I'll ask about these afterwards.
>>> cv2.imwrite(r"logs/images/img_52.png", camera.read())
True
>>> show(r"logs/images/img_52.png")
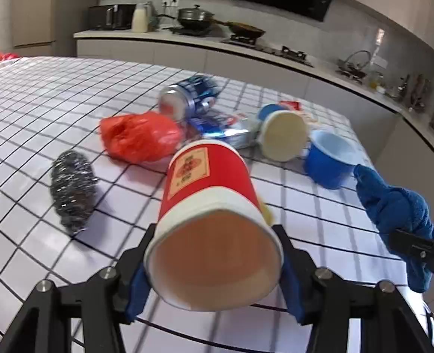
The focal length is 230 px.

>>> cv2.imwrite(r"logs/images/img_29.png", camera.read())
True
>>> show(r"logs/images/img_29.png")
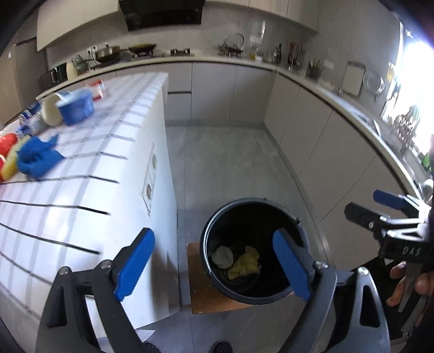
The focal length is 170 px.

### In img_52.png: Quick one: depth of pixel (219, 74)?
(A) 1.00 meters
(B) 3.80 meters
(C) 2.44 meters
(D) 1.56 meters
D

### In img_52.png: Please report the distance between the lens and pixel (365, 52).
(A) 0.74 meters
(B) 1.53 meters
B

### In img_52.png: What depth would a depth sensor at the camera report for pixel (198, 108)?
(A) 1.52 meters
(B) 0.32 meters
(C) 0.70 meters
B

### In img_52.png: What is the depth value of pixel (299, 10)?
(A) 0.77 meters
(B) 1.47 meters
B

